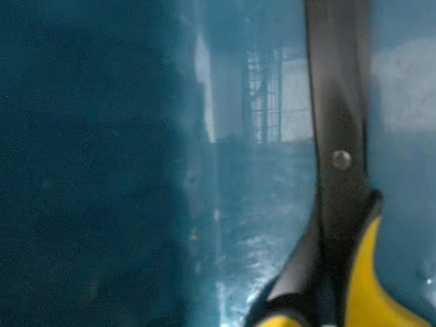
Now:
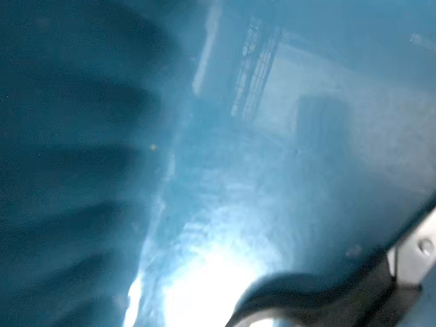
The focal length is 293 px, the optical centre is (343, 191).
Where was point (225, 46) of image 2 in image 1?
[225, 112]
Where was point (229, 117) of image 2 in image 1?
[253, 178]
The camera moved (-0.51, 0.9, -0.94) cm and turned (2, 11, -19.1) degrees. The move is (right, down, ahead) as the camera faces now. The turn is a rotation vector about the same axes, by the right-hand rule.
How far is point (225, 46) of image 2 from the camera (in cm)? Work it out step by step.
In image 1: (225, 112)
Lens distortion: small, but non-square pixels can throw off triangulation
Depth ≈ 8.3 cm
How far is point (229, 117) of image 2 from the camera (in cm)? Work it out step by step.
In image 1: (253, 178)
Lens distortion: small, but non-square pixels can throw off triangulation
Depth ≈ 8.7 cm
